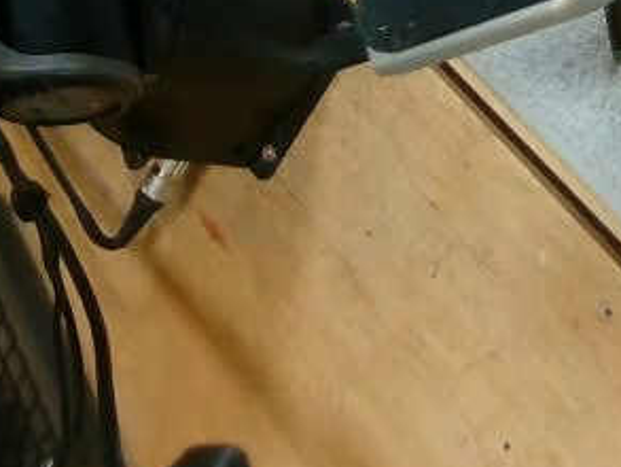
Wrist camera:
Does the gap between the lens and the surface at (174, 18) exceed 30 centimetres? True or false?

true

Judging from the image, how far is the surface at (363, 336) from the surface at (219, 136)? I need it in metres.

0.108 metres

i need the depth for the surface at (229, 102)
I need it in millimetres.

556 millimetres

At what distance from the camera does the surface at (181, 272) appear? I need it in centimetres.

64.0 centimetres

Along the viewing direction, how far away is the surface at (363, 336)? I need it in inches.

21.8 inches

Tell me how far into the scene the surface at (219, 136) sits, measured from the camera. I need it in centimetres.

57.2 centimetres

